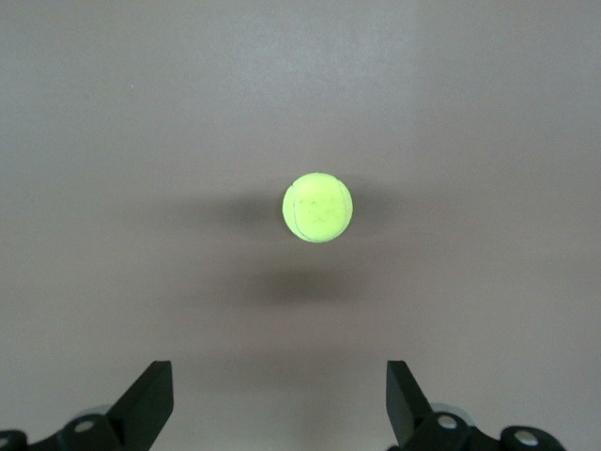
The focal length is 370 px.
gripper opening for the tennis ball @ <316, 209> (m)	0.063
